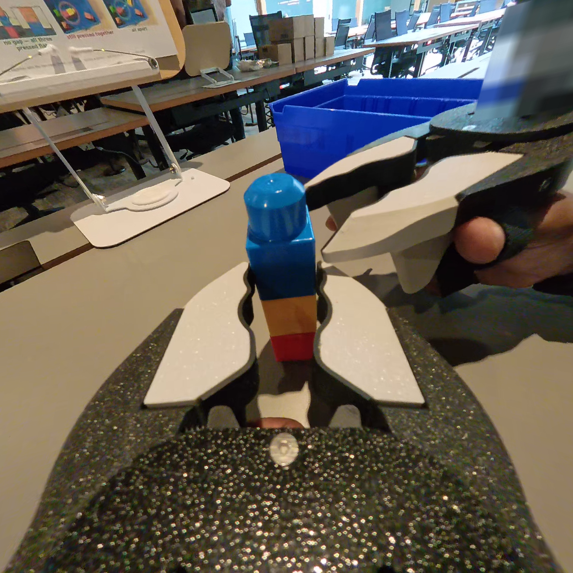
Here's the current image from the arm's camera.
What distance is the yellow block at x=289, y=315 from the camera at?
I'd estimate 5.6 in.
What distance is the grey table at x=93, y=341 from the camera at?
I'd estimate 8.6 in.
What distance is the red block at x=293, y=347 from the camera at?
I'd estimate 6.6 in.
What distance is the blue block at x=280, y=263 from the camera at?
I'd estimate 4.5 in.
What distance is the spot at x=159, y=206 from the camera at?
I'd estimate 15.0 in.
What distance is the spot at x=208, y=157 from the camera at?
I'd estimate 20.9 in.
